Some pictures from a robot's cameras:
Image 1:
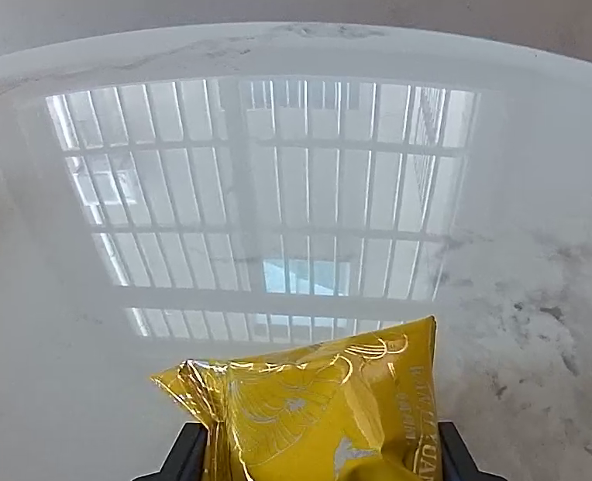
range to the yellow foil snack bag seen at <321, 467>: 84 millimeters.
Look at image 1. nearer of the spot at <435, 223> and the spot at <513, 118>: The spot at <435, 223>.
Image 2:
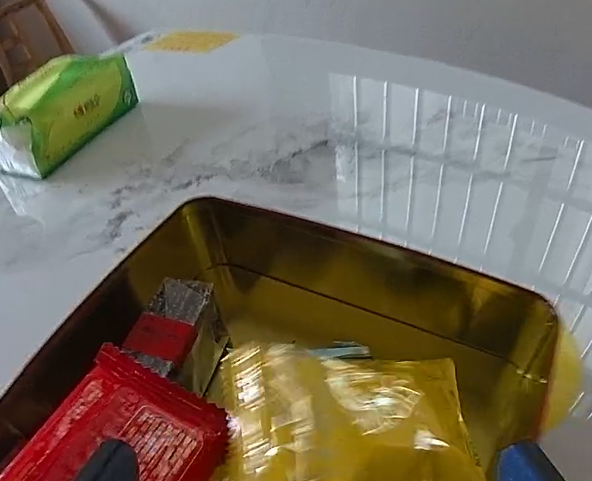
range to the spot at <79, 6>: 1435 millimeters.
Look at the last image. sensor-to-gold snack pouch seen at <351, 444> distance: 132 millimeters.
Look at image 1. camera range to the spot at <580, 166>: 248 millimeters.
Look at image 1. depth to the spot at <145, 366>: 155 millimeters.
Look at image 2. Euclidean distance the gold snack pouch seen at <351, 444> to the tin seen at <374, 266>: 85 millimeters.
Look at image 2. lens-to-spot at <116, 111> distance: 418 millimeters.
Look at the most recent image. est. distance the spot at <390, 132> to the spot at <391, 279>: 189 millimeters.
